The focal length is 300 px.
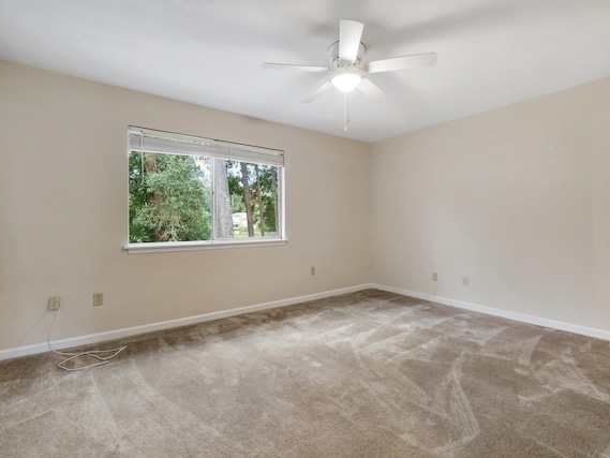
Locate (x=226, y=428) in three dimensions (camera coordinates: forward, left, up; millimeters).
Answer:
(1606, 413, -1061)

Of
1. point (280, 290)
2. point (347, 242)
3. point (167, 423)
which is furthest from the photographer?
point (347, 242)

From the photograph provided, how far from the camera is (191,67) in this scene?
2530 millimetres

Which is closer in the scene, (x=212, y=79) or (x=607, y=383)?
(x=607, y=383)

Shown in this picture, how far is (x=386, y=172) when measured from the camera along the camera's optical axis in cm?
466

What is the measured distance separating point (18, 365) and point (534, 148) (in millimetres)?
5048

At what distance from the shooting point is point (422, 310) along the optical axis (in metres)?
3.60

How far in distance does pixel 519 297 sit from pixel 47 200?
15.4 ft

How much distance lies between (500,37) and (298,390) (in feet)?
9.15

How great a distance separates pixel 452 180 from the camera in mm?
3803

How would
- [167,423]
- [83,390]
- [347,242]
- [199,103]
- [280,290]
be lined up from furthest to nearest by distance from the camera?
1. [347,242]
2. [280,290]
3. [199,103]
4. [83,390]
5. [167,423]

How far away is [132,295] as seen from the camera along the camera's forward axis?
9.77ft

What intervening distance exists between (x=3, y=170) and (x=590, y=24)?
14.5ft

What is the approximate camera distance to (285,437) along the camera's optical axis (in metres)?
1.53

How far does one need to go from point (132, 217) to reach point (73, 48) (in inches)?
57.5

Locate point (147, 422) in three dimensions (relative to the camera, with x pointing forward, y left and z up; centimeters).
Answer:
(168, 86, -106)

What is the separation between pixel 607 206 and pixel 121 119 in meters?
4.61

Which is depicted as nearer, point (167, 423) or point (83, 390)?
point (167, 423)

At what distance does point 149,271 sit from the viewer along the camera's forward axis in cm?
307

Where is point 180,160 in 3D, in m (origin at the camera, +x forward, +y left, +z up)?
(3.36, 1.37, 0.76)

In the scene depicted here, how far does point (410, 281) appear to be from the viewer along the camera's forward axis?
4.32 m

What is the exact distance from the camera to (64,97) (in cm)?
270

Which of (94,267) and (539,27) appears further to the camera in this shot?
(94,267)
